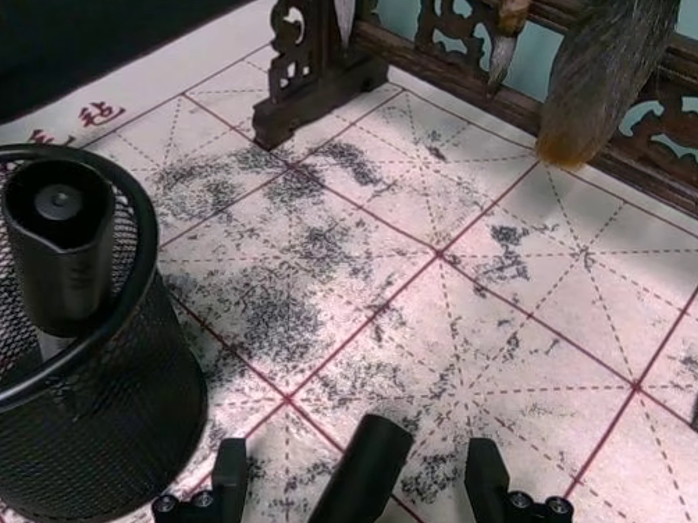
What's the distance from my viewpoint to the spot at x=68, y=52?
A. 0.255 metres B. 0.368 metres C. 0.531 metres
B
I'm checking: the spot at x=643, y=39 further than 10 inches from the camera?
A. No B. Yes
A
